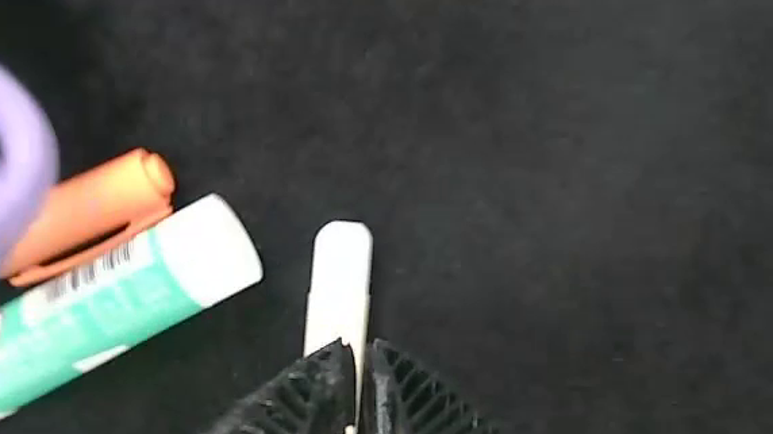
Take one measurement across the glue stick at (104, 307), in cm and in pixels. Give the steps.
Physical span ≈ 2.0 cm
Edges: (82, 265), (127, 350)
Apparent span = √((127 − 82)² + (350 − 265)²) = 96 px
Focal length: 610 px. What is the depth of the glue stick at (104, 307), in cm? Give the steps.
Distance = focal length × physical span / apparent span = 610 × 2.0 / 96 = 12.7 cm
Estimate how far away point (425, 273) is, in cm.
14.2
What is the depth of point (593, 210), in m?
0.140
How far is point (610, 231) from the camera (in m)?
0.141
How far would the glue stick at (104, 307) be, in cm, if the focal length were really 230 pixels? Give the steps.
Distance = focal length × physical span / apparent span = 230 × 2.0 / 96 = 4.8 cm
